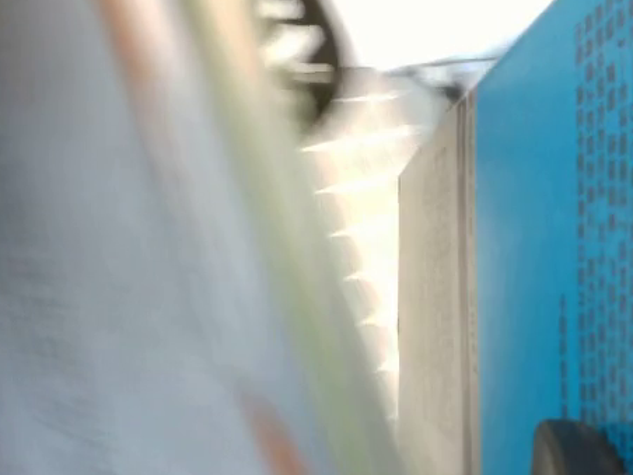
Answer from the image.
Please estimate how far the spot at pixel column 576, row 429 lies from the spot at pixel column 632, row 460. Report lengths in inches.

approx 0.4 inches

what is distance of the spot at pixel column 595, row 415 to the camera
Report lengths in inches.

Roughly 4.1 inches from the viewpoint.

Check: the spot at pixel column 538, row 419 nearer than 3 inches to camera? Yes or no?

No.

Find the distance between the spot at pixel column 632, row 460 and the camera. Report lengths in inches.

Looks like 3.8 inches.

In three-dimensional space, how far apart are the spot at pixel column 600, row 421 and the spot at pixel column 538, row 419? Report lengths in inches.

About 1.0 inches.

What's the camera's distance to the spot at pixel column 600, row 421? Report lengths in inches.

I'd estimate 4.1 inches.

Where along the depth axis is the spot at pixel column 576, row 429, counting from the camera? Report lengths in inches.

Maybe 4.1 inches.

